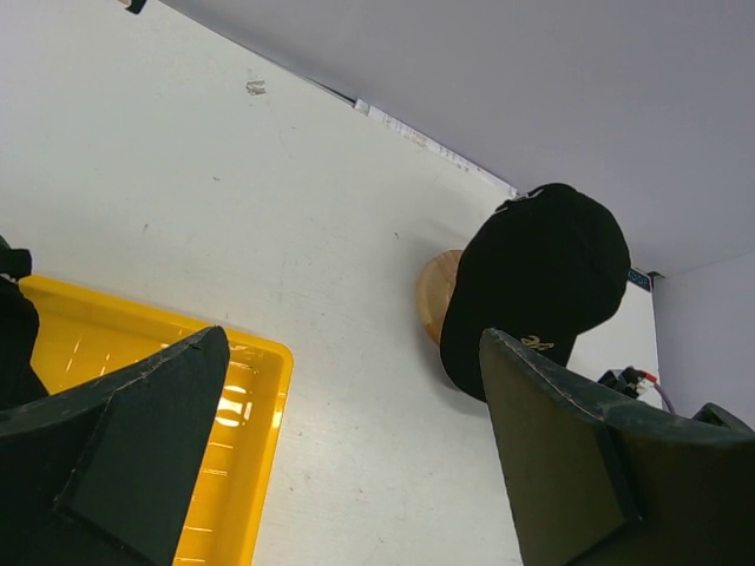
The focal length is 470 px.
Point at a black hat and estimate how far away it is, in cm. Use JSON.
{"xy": [544, 268], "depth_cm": 45.5}
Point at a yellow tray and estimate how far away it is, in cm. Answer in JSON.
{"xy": [92, 333], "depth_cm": 42.6}
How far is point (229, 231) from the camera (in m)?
0.527
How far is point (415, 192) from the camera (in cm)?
68.6
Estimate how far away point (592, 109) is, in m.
0.637
